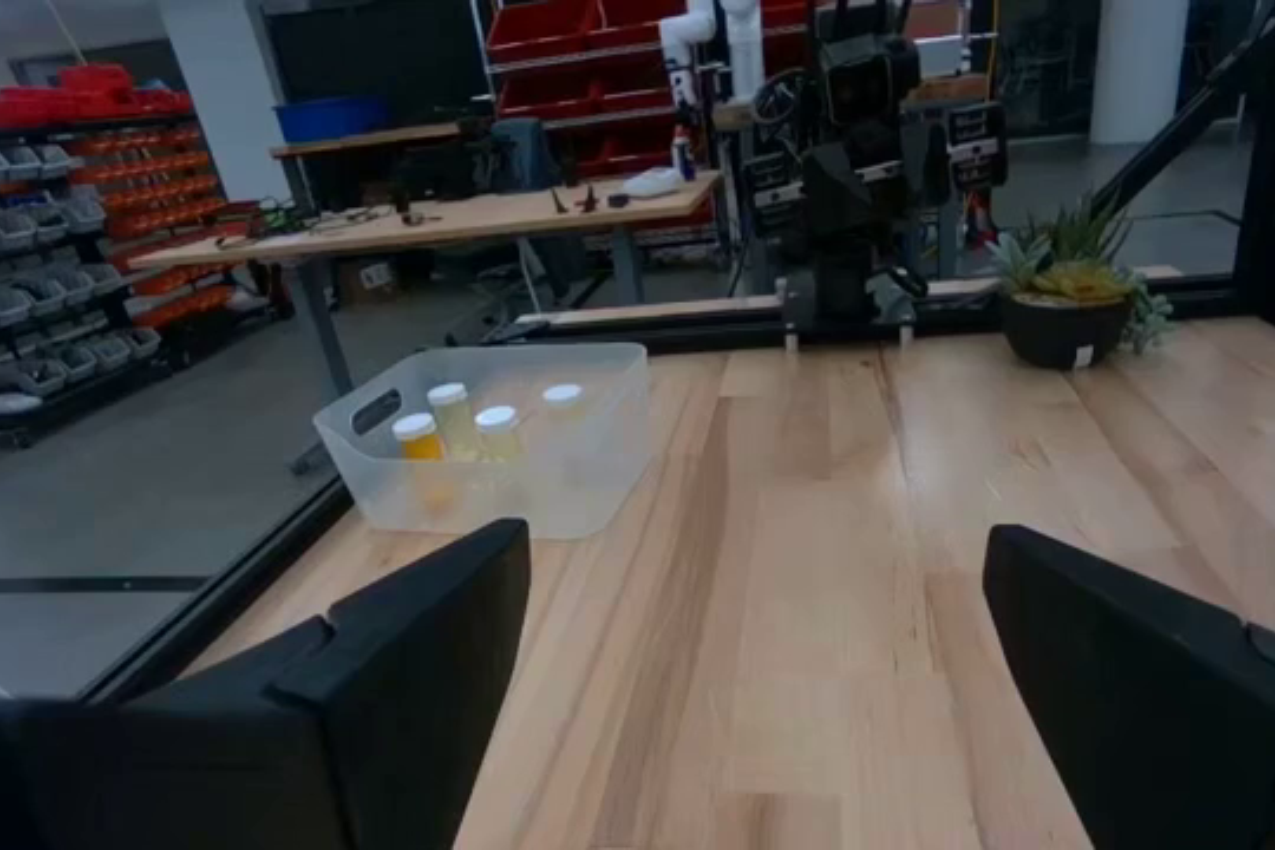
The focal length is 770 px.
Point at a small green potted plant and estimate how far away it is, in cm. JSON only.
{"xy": [1084, 308], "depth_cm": 58.3}
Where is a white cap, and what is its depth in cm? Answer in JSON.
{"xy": [497, 421], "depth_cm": 48.3}
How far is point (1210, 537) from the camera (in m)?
0.400
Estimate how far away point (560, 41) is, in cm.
364.9
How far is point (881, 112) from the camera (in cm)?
52.8
